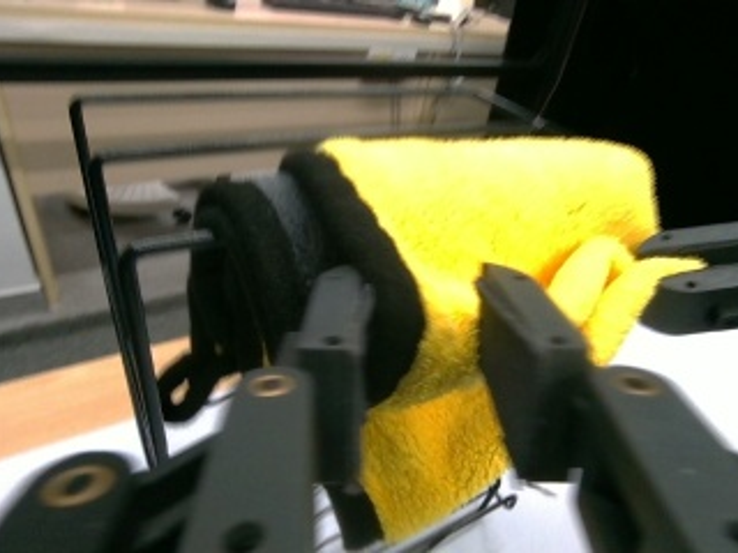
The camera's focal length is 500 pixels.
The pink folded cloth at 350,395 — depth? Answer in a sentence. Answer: I don't see any pink folded cloth in this image.
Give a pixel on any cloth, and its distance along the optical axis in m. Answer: 492,220, 0.14 meters
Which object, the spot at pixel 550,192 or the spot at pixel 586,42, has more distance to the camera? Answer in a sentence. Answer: Checking the spot at pixel 550,192 against the spot at pixel 586,42, the farther from the camera turns out to be the spot at pixel 586,42.
